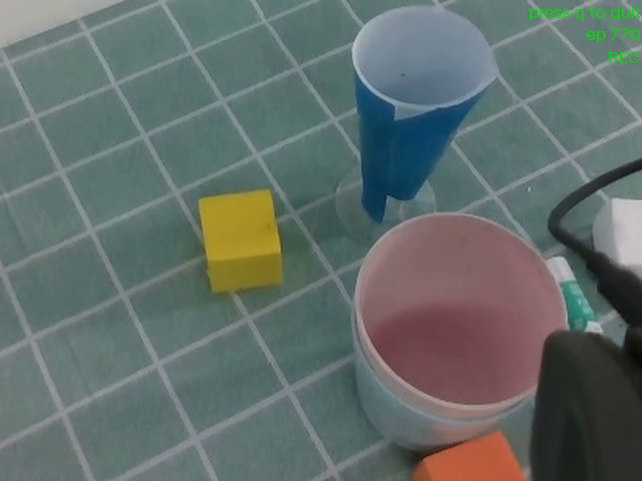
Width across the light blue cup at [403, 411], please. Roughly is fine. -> Around 8 cm across.
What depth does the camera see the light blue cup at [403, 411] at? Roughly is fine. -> The light blue cup at [403, 411] sits about 36 cm away.
